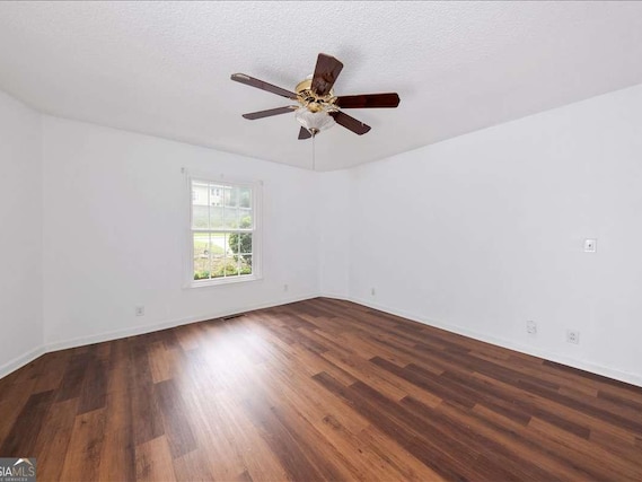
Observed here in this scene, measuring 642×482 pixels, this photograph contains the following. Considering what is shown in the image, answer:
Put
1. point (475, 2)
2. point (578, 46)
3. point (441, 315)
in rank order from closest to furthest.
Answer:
point (475, 2) < point (578, 46) < point (441, 315)

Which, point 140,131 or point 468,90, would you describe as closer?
point 468,90

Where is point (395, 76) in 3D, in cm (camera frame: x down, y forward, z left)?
(-124, 189, -56)

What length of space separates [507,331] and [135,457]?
3394mm

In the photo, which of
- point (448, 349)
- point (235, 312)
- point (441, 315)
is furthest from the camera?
point (235, 312)

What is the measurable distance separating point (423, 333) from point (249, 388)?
7.16 feet

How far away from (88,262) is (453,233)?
434cm

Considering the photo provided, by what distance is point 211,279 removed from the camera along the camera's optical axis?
3.78 metres

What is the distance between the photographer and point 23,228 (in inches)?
95.5

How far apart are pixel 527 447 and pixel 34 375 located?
379 cm

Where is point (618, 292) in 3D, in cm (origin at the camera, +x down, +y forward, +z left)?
(45, 213, -257)

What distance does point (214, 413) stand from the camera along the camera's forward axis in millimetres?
1758

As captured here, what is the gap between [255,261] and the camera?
4.19 meters

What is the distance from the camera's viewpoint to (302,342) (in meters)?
2.89

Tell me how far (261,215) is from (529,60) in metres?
3.54

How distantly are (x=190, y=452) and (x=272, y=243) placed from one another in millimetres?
3110

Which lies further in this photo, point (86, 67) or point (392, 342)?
point (392, 342)

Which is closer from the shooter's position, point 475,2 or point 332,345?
point 475,2

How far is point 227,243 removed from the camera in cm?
393

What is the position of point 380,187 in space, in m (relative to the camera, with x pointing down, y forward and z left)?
(-0.87, 4.13, -0.99)

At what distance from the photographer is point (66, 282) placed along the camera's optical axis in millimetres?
2757

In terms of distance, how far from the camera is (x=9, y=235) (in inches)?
90.4

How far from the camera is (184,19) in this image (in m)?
1.42
